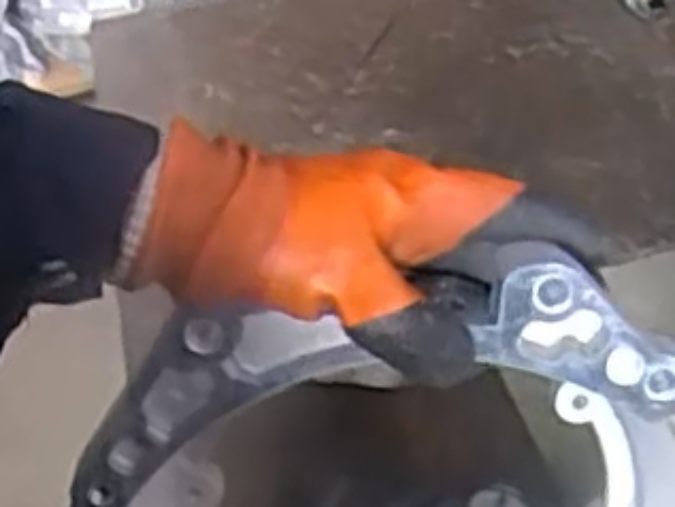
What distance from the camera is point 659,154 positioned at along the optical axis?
155.9 centimetres

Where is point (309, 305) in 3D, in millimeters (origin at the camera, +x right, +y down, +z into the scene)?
(-10, 19, 474)

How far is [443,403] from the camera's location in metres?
1.288

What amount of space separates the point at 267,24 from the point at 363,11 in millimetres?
158

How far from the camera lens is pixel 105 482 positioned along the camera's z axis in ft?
1.741

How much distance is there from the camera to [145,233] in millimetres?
471

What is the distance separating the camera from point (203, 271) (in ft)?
1.566

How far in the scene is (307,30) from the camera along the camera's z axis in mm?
1951

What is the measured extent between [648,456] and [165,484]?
0.798ft

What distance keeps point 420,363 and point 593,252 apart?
0.088m

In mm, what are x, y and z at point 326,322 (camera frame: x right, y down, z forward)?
(-4, 27, 495)

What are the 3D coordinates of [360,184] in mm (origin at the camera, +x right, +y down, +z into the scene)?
(9, -26, 485)

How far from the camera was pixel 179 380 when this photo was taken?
51.9 centimetres

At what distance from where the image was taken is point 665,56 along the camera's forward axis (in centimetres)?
171.9

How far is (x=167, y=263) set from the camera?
1.578 feet
